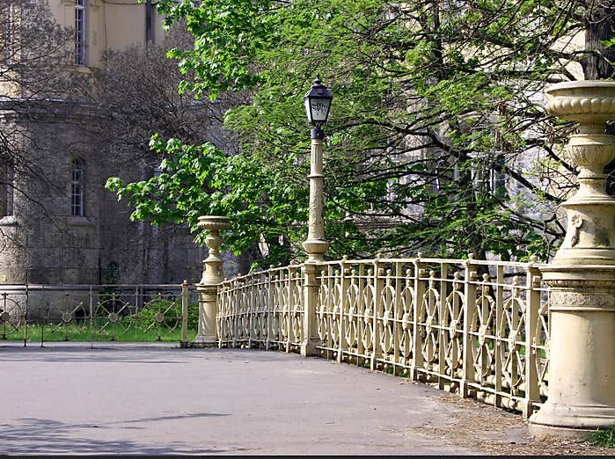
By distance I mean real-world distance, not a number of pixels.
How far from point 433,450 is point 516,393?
13.6ft

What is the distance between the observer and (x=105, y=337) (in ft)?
197

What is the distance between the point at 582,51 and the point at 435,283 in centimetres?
488

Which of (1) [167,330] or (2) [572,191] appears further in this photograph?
(1) [167,330]

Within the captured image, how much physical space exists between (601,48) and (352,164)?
31.4 feet

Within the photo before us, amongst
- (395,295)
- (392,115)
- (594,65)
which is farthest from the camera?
(392,115)

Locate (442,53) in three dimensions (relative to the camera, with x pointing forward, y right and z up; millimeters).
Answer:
(35127, 1956, 2546)

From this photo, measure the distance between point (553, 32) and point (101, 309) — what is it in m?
35.1

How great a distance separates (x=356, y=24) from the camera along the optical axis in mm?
35277

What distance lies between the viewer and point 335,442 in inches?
655

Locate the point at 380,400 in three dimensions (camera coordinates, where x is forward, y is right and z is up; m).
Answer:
(21.92, 0.66, -1.54)

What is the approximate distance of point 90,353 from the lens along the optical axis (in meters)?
41.7

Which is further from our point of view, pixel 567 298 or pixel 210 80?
pixel 210 80

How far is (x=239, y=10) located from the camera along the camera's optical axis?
5041 centimetres

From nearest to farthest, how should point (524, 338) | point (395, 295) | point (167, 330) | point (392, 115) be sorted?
point (524, 338) → point (395, 295) → point (392, 115) → point (167, 330)

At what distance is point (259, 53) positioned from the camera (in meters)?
42.9

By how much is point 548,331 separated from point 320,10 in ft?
69.7

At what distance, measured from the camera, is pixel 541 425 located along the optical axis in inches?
675

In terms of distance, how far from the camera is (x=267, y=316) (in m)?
40.4

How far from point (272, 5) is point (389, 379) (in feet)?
86.3

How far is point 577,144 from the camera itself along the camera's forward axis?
1769 centimetres

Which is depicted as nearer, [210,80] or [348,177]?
[348,177]

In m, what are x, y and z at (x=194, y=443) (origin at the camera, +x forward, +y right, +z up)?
(16.43, -0.77, -1.45)
